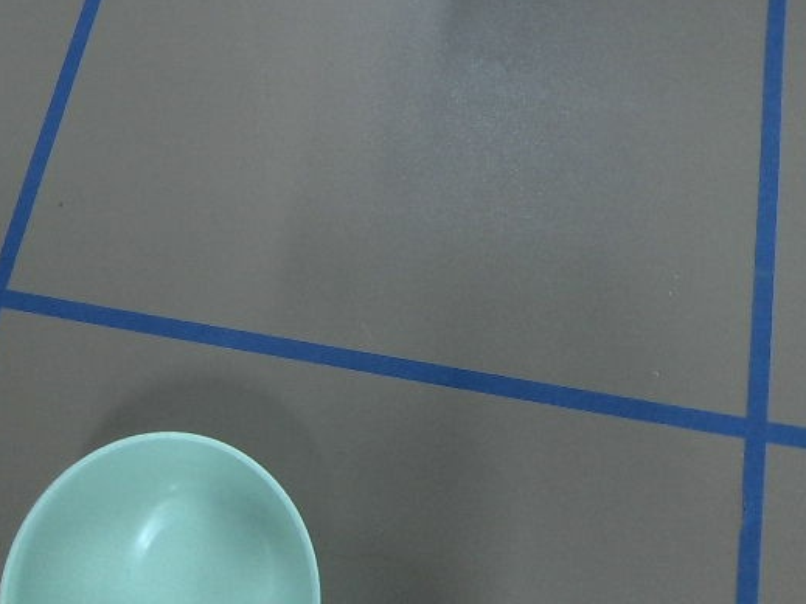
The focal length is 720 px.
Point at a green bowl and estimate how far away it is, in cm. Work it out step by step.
Position in the image: (159, 528)
Edge pixels: (25, 517), (302, 517)
Apparent size = 302 - 25 = 277 px
Actual size ≈ 12.2 cm
Depth = focal length · actual size / apparent size = 720 · 12.2 / 277 = 31.7 cm
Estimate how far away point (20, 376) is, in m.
0.379
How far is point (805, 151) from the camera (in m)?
0.384
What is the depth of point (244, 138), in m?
0.405
